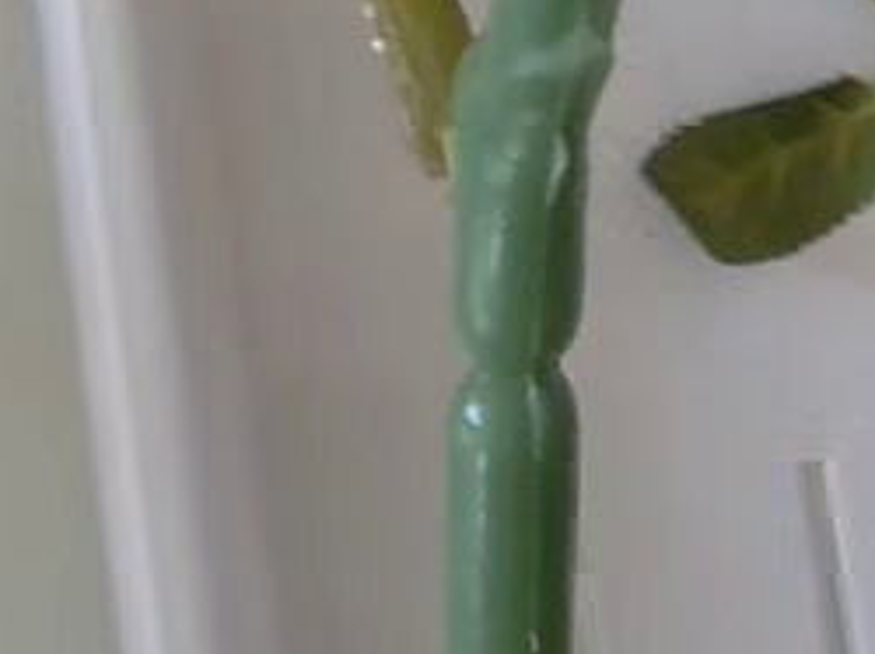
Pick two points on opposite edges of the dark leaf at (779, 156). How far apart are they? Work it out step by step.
True size ≈ 2.5 cm
Opposite edges: (764, 104), (804, 242)
Size in the image = √((804 − 764)² + (242 − 104)²) = 144 px
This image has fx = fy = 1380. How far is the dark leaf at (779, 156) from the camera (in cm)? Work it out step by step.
Distance = focal length × true size ÷ size in the image = 1380 × 2.5 ÷ 144 = 24.0 cm
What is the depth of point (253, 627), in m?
0.23
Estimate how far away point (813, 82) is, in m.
0.24
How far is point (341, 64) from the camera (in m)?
0.24
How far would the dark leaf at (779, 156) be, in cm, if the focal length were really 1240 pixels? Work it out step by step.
Distance = focal length × true size ÷ size in the image = 1240 × 2.5 ÷ 144 = 21.5 cm
